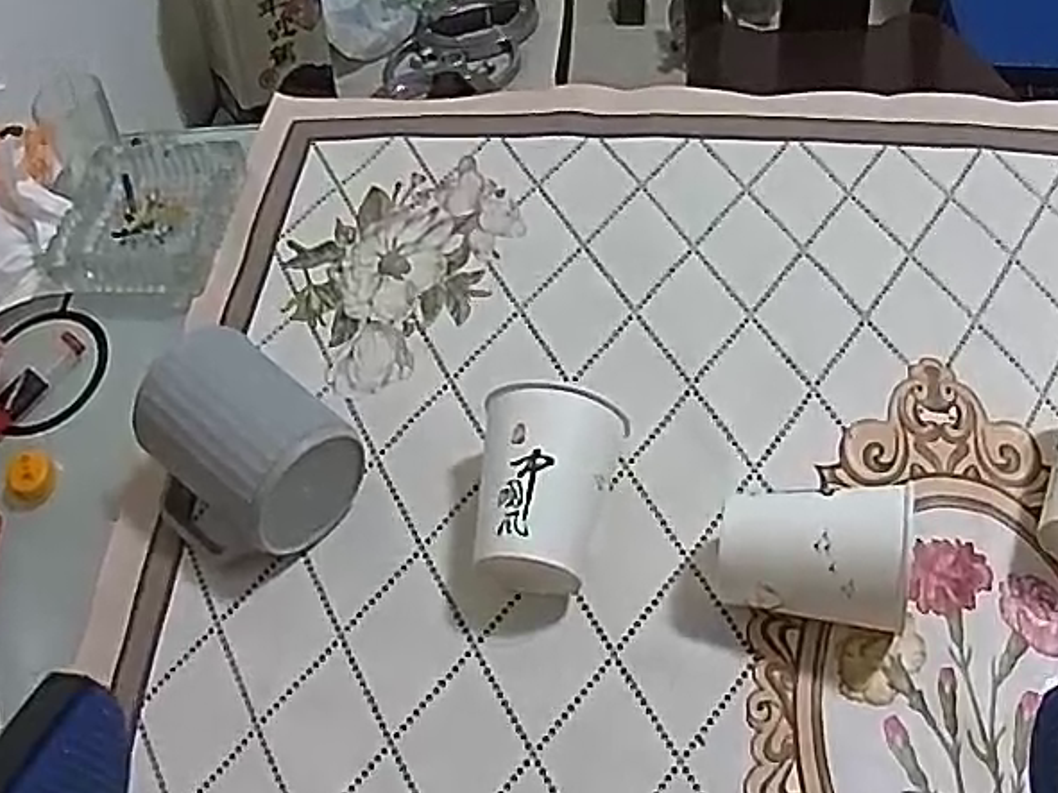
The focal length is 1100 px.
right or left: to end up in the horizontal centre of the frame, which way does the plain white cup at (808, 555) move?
Left.
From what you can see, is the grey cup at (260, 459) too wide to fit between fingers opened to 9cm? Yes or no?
Yes.
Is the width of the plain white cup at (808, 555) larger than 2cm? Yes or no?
Yes.
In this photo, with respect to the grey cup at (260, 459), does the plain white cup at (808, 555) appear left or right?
Right.
